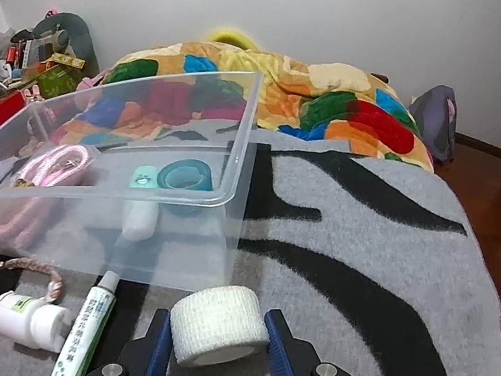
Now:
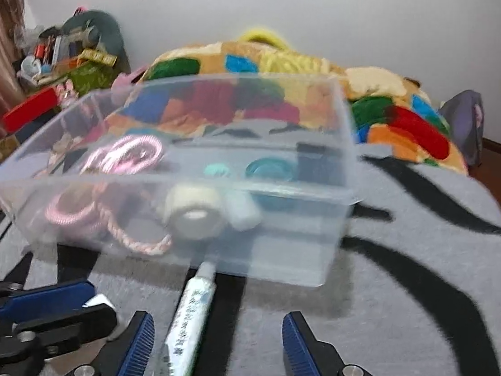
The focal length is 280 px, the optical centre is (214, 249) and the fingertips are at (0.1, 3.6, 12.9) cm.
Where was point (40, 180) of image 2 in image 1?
out of view
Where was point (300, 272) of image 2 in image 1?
[202, 279]
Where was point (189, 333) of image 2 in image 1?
[81, 341]
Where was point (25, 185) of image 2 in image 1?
out of view
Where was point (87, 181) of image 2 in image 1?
[13, 194]
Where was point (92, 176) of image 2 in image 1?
[17, 189]
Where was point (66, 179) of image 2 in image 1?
out of view
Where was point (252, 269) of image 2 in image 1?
[156, 277]
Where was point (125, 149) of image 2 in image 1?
[55, 158]
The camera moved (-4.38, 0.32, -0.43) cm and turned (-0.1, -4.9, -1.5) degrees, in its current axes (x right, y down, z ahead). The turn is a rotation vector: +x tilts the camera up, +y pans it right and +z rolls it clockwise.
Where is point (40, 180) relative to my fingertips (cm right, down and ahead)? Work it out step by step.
Match in image 1: out of view, so can't triangulate
Depth ≈ 14.4 cm
Right of the camera ≈ -10.7 cm
Down from the camera ≈ -4.2 cm
From the fingertips = (right, down, depth) − fingertips = (-10.7, -4.2, 14.4) − (0.1, 3.6, 12.9) = (-10.8, -7.8, 1.5) cm
Between the fingers? no
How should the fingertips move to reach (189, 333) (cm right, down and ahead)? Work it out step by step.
Match in image 1: (81, 341)
Lens distortion: too large to triangulate
Depth ≈ 13.5 cm
Right of the camera ≈ -1.2 cm
Down from the camera ≈ 4.2 cm
From the fingertips = (right, down, depth) − fingertips = (-1.2, 4.2, 13.5) − (0.1, 3.6, 12.9) = (-1.3, 0.6, 0.6) cm
Between the fingers? yes
